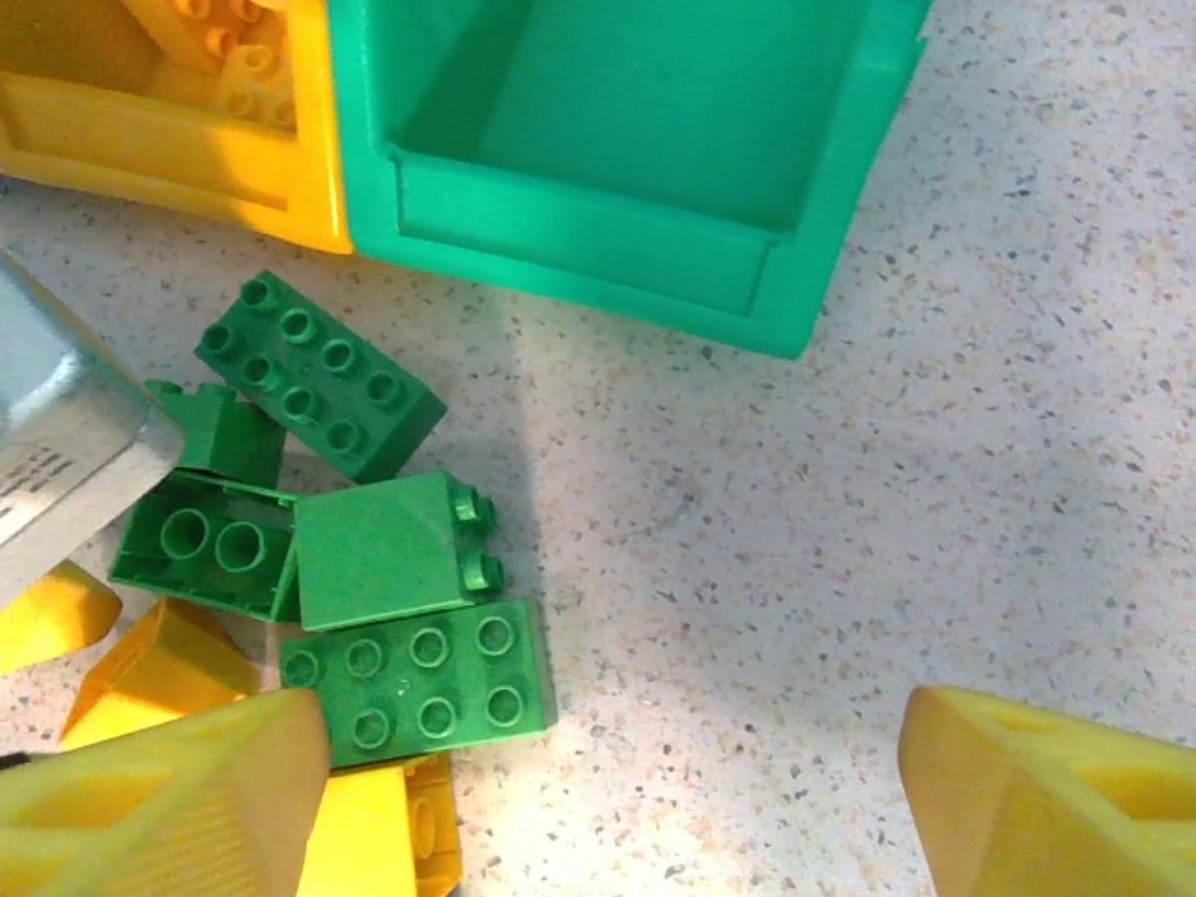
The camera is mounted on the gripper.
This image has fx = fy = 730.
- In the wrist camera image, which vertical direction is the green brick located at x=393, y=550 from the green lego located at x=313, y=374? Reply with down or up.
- Down
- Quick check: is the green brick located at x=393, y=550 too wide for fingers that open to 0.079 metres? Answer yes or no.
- No
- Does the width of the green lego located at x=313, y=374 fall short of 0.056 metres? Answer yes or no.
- Yes
